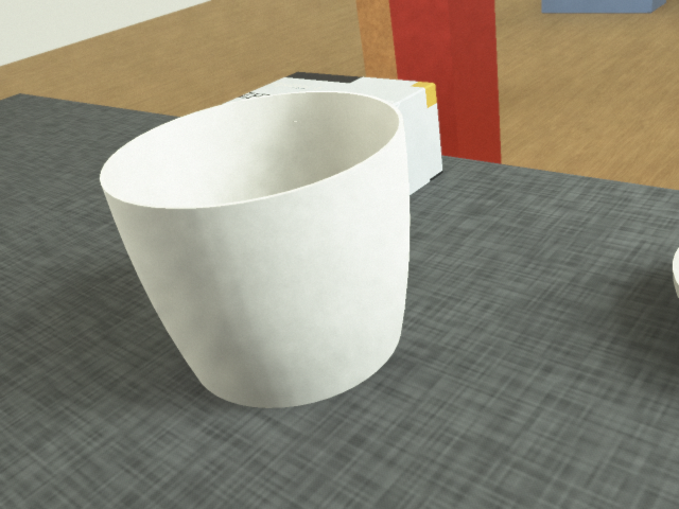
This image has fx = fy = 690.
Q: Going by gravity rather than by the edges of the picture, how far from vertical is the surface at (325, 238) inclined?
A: 2°.
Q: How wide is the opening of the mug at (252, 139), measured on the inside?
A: 9 cm.
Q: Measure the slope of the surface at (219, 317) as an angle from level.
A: 84°.
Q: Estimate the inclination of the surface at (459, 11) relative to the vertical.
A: 0°.
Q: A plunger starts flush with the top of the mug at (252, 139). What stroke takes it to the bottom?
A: 7 cm.
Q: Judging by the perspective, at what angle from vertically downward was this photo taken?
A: 61°.
